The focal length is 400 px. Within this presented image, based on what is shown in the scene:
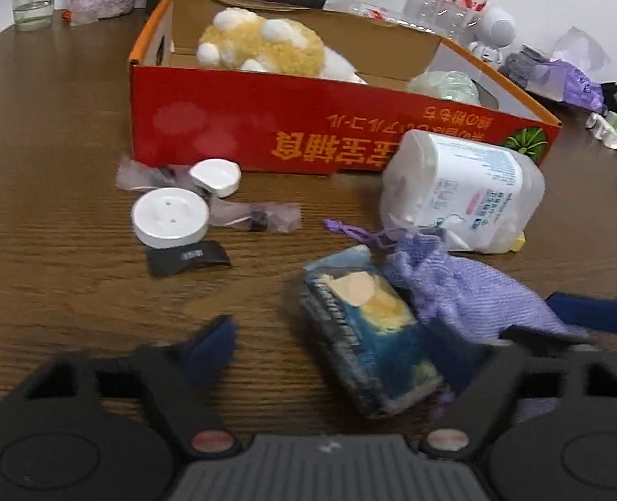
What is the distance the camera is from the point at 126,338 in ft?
0.521

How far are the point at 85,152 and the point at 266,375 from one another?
0.641 feet

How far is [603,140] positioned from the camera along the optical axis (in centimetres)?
57.8

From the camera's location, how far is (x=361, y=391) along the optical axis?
0.482 feet

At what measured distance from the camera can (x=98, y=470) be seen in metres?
0.050

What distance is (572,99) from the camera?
584 millimetres

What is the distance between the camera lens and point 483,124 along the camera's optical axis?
26.6cm

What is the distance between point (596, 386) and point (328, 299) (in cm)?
10.1

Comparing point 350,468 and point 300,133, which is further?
point 300,133

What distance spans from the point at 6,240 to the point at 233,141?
149mm

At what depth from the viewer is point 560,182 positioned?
377 mm

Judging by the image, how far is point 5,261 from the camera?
0.547 ft

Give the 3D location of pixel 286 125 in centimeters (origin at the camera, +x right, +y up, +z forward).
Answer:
(-1.4, 7.5, 23.6)

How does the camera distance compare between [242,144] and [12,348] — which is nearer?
[12,348]

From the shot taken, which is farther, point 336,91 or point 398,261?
point 336,91

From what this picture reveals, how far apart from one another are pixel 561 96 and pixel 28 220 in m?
0.768

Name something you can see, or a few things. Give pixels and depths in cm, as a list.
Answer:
- red cardboard box (281, 124): 23.5 cm
- white plastic jar (459, 194): 20.9 cm
- purple cloth pouch (465, 291): 18.3 cm
- black tag (187, 258): 19.2 cm
- blue packet (368, 334): 14.8 cm
- yellow plush toy (265, 46): 24.2 cm

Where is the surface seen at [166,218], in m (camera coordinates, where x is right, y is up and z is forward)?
(-0.074, 0.016, 0.202)
